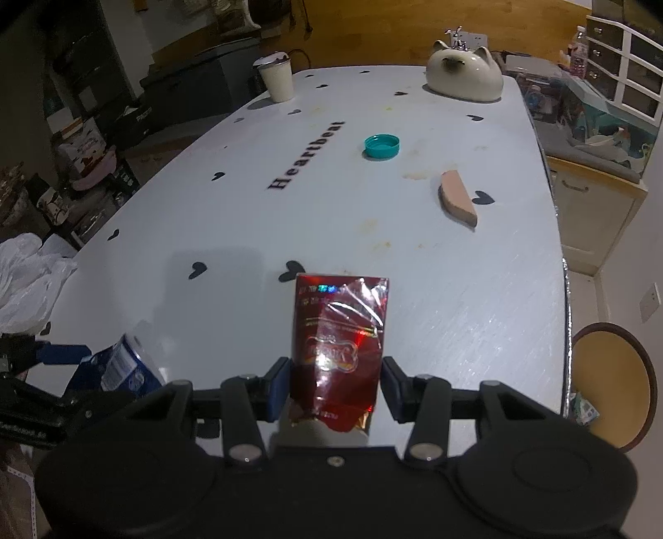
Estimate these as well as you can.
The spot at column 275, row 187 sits 391 mm from the camera.
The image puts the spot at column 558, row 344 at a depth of 196 mm.
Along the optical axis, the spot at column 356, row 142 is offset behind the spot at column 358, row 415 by 311 mm.
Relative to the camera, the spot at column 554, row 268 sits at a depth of 237 mm.
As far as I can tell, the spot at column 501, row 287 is 239 mm from the camera.
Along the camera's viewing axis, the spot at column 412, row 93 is 553 mm out.
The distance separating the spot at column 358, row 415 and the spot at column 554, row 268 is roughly 236 mm.
